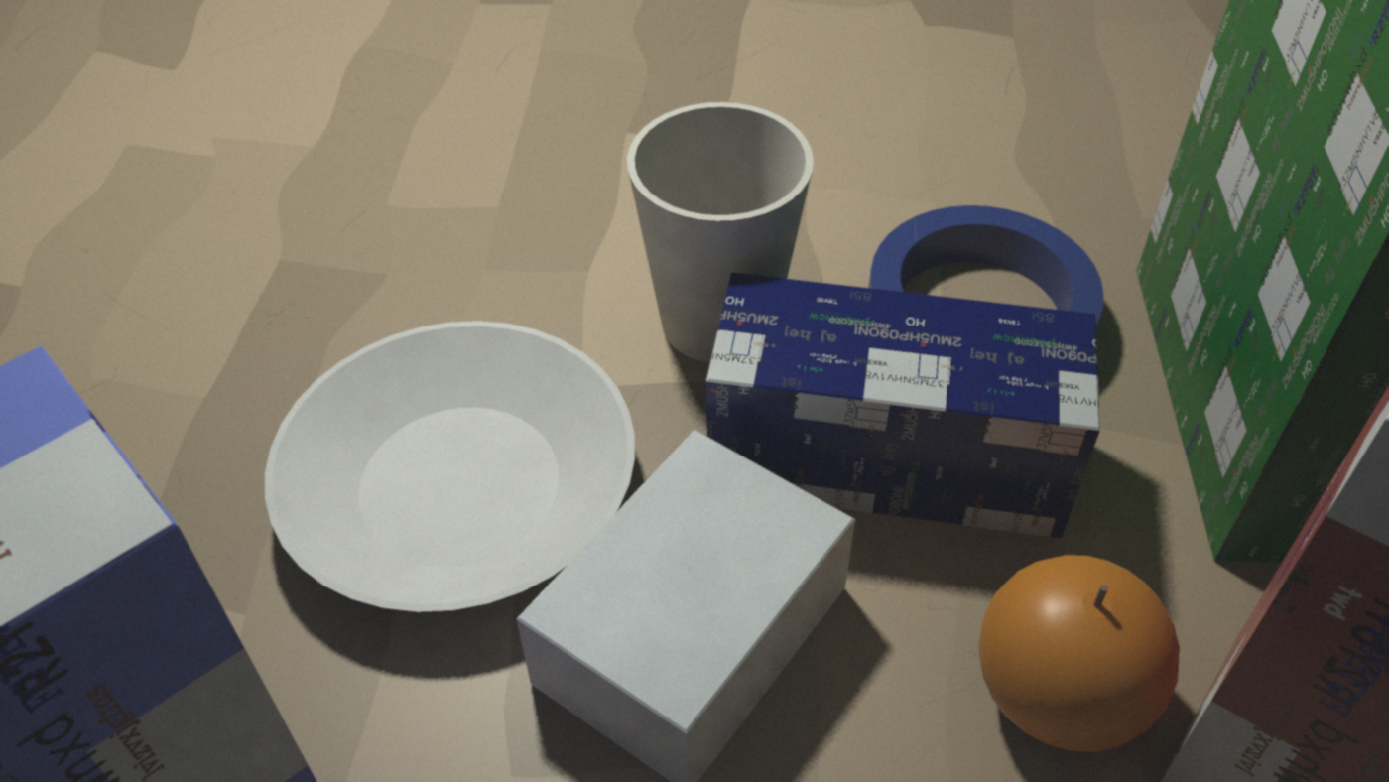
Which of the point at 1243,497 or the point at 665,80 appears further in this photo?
the point at 665,80

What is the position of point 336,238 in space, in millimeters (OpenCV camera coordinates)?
(-175, -75, 627)

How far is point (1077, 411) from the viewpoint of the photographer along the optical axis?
460mm

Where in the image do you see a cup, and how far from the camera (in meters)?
(715,181), 0.564 meters

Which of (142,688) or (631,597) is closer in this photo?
(142,688)

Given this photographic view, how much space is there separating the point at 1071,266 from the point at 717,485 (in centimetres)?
21.3

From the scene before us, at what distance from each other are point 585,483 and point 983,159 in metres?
0.290

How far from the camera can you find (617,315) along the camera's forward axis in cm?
59.1

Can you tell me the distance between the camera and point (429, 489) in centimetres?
52.1

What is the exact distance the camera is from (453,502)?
0.516 meters

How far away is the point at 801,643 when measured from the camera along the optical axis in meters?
0.474

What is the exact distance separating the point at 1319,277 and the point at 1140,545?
136 millimetres

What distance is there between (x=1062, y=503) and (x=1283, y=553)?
0.290ft

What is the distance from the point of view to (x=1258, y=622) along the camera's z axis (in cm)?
36.1

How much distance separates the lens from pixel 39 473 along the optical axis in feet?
0.898

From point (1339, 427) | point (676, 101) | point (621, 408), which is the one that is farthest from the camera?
point (676, 101)

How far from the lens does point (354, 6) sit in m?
0.762

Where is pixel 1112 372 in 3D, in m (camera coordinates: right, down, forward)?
(0.184, -0.008, 0.564)
